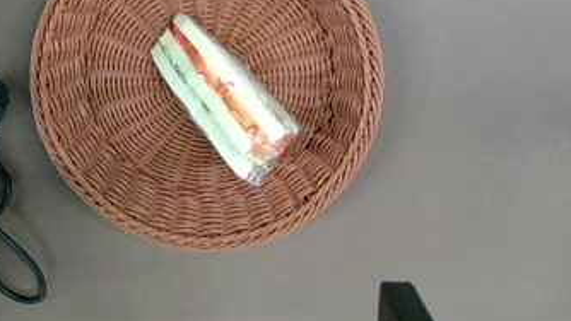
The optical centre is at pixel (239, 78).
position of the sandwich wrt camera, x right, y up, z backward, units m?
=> (-0.012, -0.016, -0.508)
